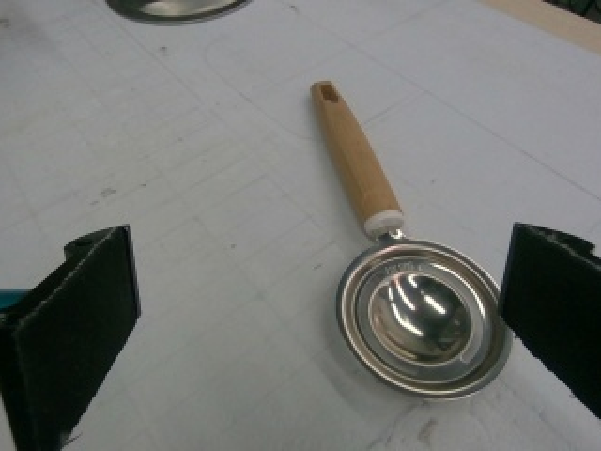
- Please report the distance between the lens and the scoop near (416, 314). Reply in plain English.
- Roughly 182 millimetres.
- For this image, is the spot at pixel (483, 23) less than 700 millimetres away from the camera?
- Yes.
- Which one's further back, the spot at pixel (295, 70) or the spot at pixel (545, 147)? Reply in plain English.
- the spot at pixel (295, 70)
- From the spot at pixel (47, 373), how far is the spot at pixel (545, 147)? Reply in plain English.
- 276 millimetres or so.
